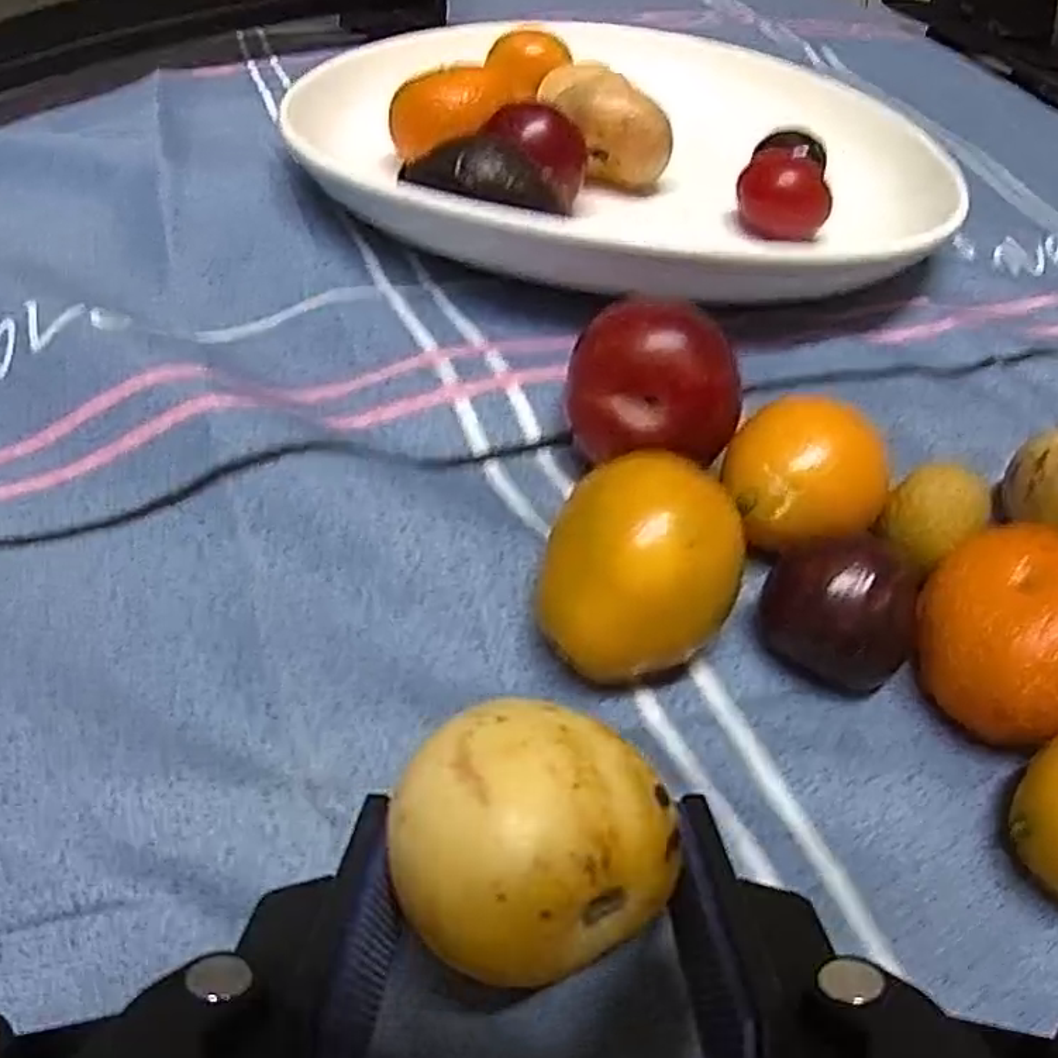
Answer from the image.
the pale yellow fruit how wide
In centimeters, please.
3.6 cm.
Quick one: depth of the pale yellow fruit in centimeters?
9.5 cm.
